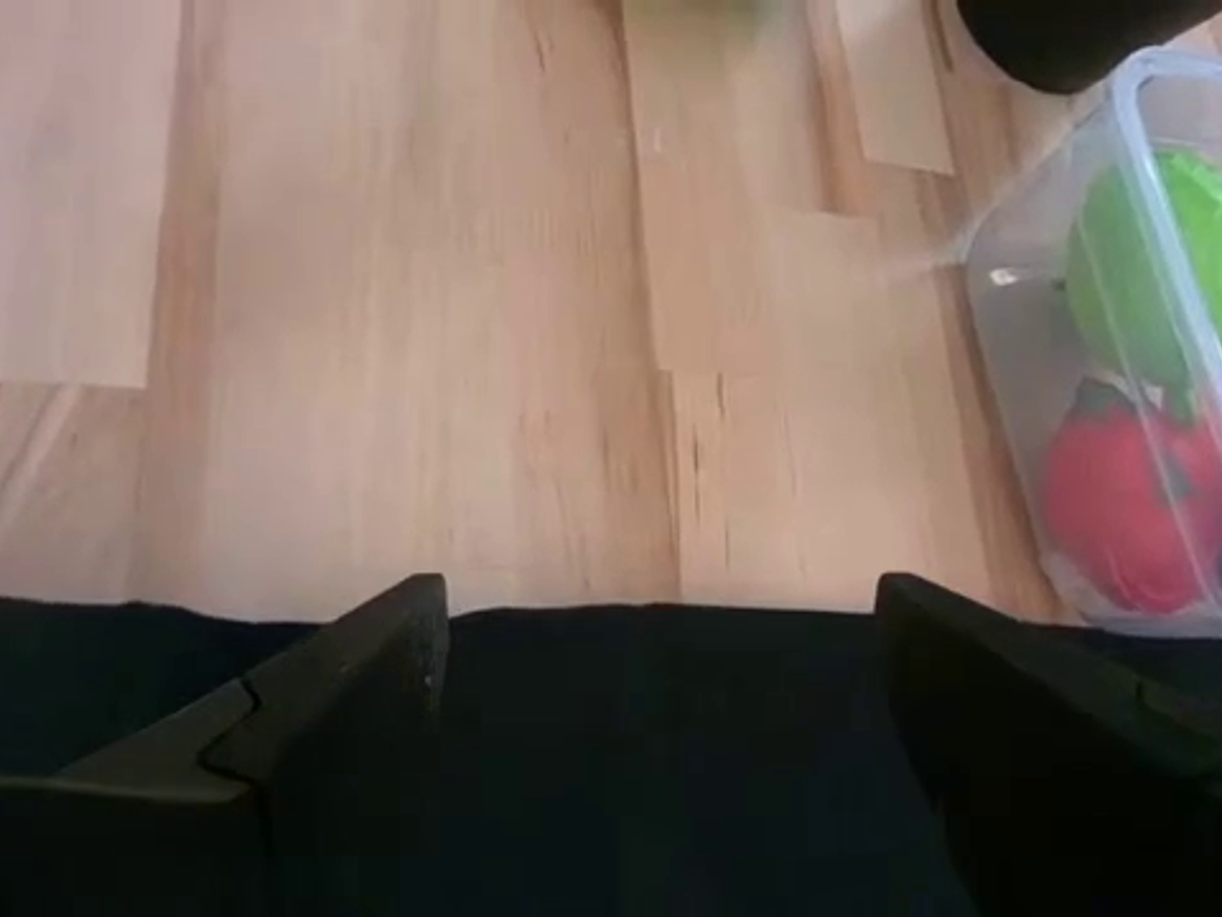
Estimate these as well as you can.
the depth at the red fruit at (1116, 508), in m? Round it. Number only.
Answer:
0.24
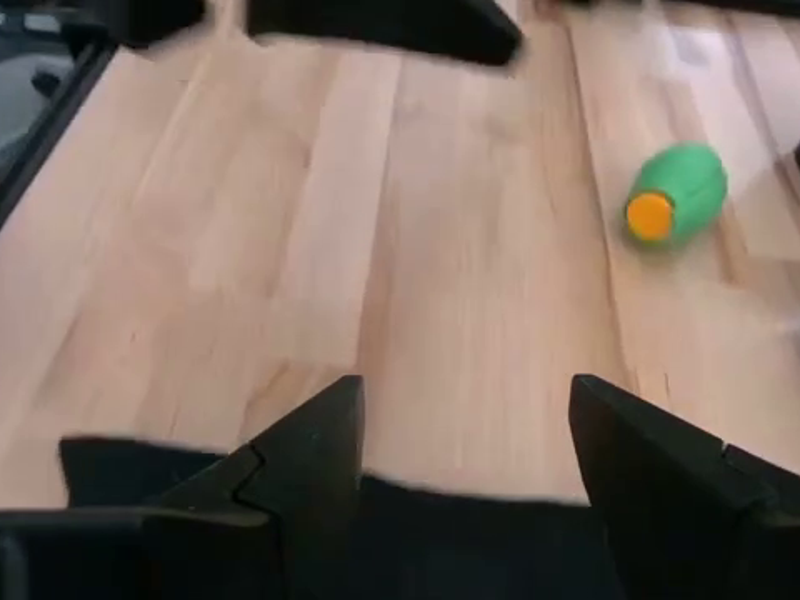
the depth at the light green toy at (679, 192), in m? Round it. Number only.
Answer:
0.30
